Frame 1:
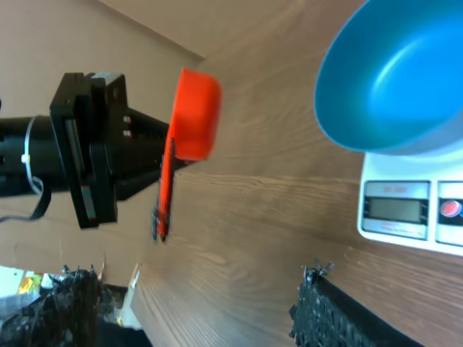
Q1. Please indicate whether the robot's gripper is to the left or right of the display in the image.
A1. left

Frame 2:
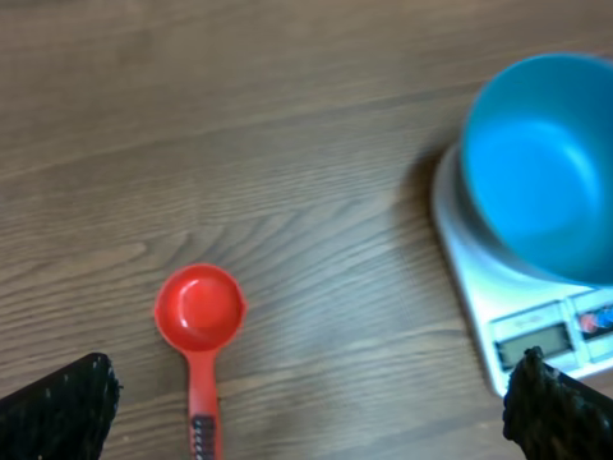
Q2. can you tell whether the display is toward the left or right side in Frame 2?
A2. right

